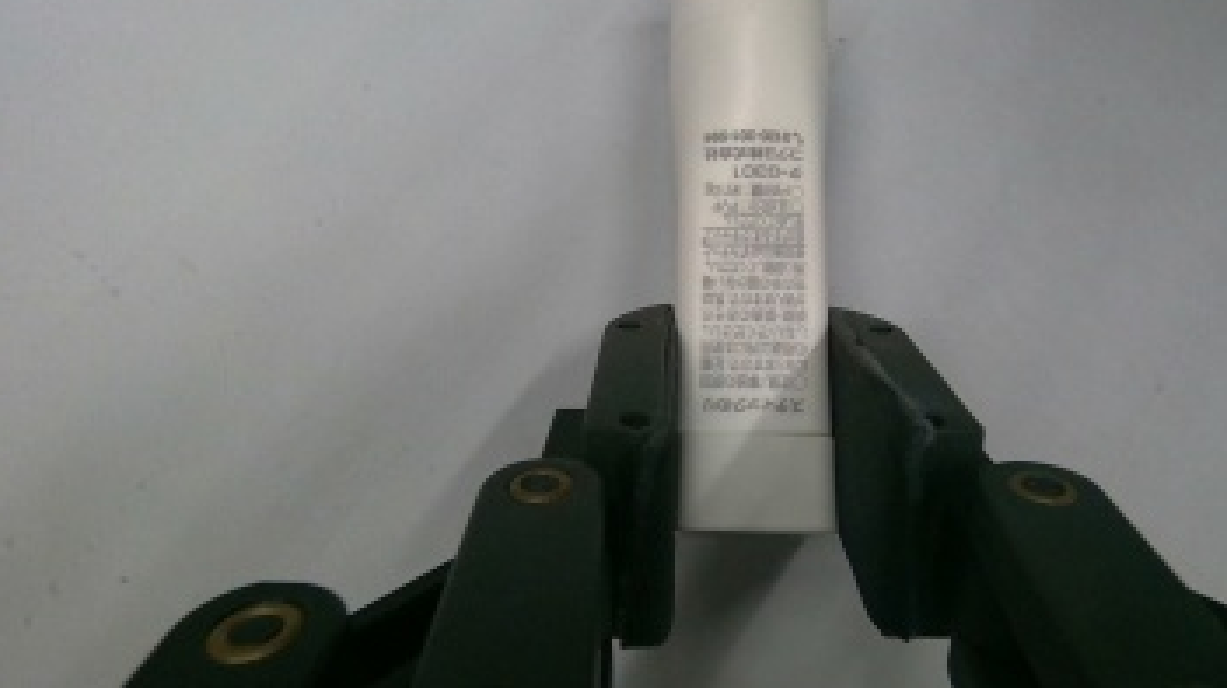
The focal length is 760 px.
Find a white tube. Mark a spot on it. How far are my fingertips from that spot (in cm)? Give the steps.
Where the fingertips would meet: at (763, 380), depth ≈ 11.2 cm
White tube: at (749, 43), depth ≈ 9.4 cm
Ahead = object depth - fingertip depth = 9.4 - 11.2 = -1.8 cm
Right of the fingertips ≈ -0.3 cm
Down from the fingertips ≈ -4.2 cm
Distance = sqrt(ahead^2 + right^2 + down^2) = sqrt((-1.8)^2 + (-0.3)^2 + (-4.2)^2) = 4.6 cm
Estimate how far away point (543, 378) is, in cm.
11.1
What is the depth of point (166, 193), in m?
0.112
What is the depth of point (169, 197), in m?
0.112
